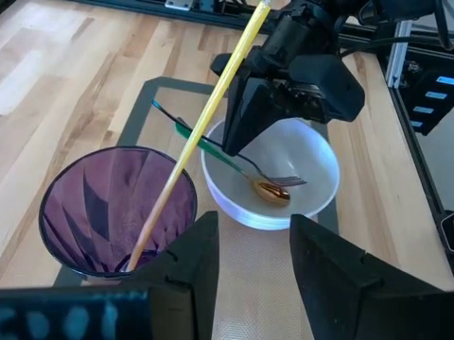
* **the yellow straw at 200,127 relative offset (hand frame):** Left: 2.8 centimetres / up: 1.9 centimetres / forward: 8.2 centimetres
